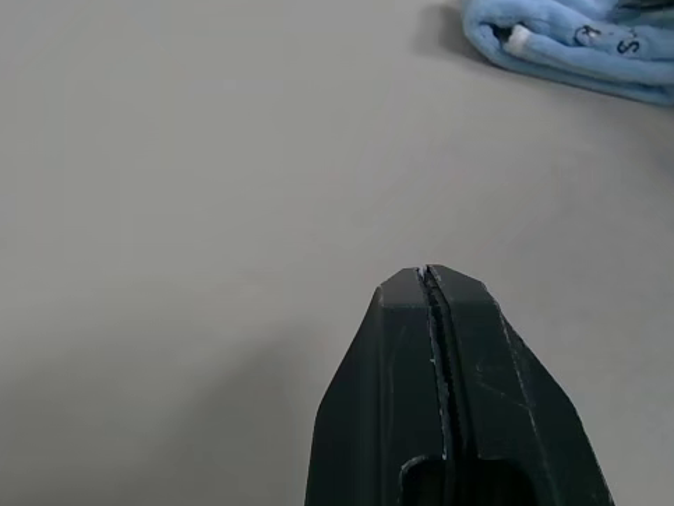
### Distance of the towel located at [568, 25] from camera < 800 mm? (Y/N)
Y

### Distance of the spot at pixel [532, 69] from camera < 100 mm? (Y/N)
N

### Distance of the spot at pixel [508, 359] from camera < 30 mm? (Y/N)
N

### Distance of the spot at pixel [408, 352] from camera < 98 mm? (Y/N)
Y

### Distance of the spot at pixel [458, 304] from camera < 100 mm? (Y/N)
Y

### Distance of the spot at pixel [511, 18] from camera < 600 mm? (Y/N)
Y

